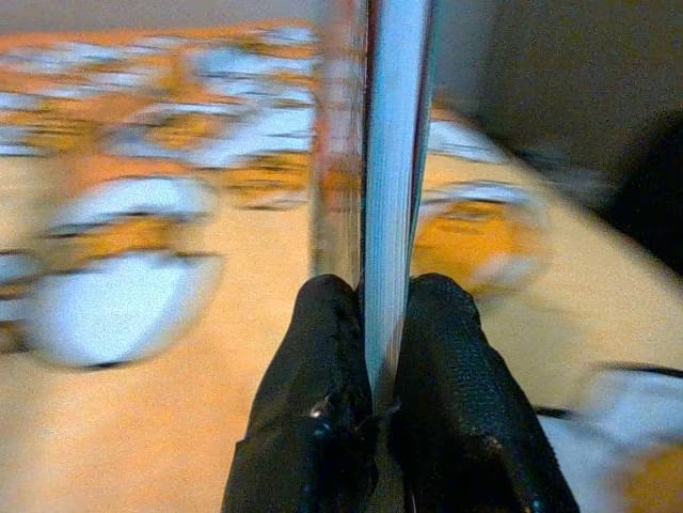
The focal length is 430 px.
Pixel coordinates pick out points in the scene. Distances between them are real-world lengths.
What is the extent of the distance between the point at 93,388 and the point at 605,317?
0.349 meters

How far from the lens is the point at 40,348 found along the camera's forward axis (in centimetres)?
28.1

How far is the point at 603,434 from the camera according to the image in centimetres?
25.4

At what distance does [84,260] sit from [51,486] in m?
0.180

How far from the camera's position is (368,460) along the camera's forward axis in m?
0.066

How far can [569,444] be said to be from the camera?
0.249 m

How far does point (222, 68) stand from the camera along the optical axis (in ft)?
2.679

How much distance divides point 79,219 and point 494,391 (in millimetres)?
425

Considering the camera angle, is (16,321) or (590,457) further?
(16,321)

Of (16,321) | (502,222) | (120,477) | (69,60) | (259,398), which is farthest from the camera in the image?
(69,60)

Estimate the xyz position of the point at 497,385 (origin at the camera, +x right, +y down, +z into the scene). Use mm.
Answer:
(22, 19, 61)

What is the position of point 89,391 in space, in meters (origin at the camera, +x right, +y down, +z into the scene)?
(-0.152, 0.083, 0.258)

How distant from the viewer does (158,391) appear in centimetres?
26.0

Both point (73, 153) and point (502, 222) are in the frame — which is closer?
point (502, 222)

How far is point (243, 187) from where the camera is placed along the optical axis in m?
0.441

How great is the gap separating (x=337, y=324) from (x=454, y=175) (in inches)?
16.36

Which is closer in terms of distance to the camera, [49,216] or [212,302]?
[212,302]

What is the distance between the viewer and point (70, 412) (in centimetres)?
24.9

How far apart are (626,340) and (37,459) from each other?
0.370 metres

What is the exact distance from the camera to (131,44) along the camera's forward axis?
0.968 meters

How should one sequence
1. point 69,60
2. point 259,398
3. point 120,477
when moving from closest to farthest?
point 259,398, point 120,477, point 69,60

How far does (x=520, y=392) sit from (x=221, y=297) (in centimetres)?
27.8

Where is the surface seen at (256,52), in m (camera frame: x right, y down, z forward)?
(-0.174, -0.410, 0.880)
